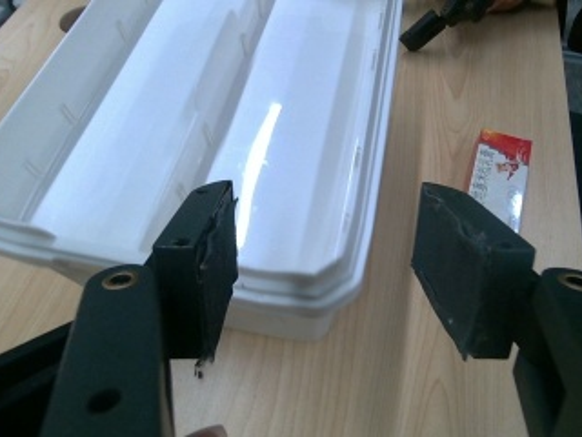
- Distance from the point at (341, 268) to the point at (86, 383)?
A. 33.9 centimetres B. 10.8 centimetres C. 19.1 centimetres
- B. 10.8 centimetres
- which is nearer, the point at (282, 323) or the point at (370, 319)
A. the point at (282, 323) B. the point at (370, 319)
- A. the point at (282, 323)
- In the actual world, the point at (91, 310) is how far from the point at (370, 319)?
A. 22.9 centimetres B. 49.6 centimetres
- A. 22.9 centimetres
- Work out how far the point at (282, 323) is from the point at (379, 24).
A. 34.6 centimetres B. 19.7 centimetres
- B. 19.7 centimetres
